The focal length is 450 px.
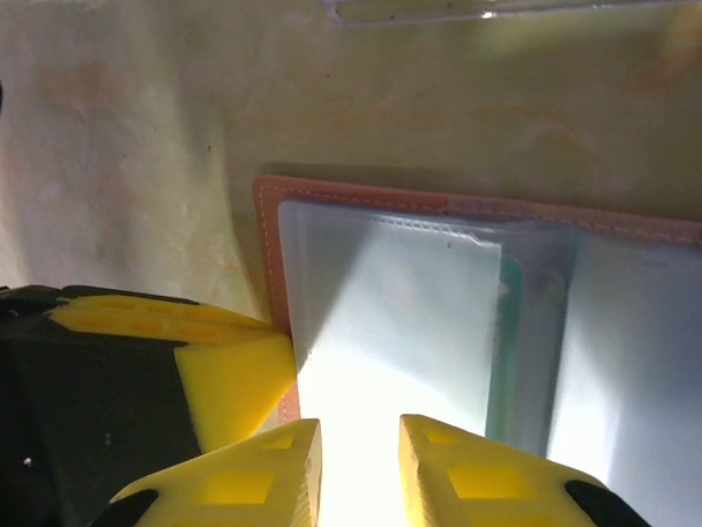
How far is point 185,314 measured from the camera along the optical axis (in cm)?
13.2

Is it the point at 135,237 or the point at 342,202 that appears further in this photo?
the point at 135,237

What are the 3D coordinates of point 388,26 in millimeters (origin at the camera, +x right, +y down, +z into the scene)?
(8, -49, 91)

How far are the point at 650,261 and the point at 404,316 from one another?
0.052 m

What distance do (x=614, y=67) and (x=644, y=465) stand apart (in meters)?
0.073

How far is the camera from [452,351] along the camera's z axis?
0.337 ft

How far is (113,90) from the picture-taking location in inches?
6.22

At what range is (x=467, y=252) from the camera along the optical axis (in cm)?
9.3

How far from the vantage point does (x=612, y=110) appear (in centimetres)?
7.4

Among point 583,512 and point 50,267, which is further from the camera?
point 50,267

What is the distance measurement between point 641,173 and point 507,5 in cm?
3.7

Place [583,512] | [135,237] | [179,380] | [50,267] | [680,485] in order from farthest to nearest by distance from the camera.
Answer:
[50,267]
[135,237]
[179,380]
[680,485]
[583,512]

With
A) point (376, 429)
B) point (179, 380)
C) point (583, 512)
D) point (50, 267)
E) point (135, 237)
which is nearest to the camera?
point (583, 512)

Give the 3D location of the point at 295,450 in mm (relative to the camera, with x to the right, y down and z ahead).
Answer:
(-9, 31, 75)

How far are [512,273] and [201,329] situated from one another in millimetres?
80

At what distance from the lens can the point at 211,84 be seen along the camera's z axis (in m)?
0.128

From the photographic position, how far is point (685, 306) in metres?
0.074

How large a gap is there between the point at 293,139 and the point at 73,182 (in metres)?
0.139

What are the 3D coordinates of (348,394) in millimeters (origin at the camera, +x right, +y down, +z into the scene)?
(-1, 38, 130)

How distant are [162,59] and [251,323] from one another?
0.086m

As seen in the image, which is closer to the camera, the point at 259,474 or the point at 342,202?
the point at 259,474

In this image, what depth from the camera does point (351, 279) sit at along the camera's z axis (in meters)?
0.114

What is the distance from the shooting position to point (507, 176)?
87 mm
